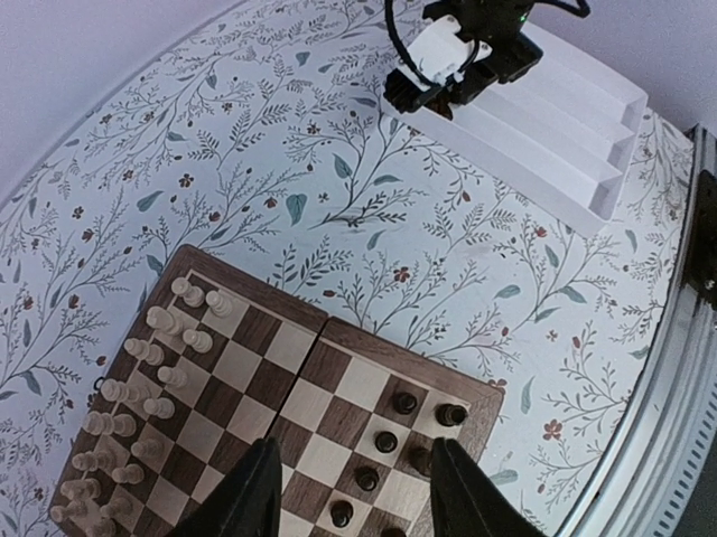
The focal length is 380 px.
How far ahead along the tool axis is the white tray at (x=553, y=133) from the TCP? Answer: 34.3 centimetres
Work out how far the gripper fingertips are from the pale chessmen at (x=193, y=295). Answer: 22.4 centimetres
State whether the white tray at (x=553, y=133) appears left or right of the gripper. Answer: right
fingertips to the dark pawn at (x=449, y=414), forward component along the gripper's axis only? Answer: 9.9 centimetres
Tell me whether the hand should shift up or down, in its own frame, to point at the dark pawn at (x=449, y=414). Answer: down
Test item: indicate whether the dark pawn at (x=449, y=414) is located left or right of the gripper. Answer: right
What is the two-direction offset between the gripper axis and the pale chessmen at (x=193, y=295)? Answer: left: 12.6 centimetres, then down: 5.5 centimetres
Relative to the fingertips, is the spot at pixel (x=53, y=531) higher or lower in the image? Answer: lower
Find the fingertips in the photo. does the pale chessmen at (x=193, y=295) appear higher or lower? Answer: higher
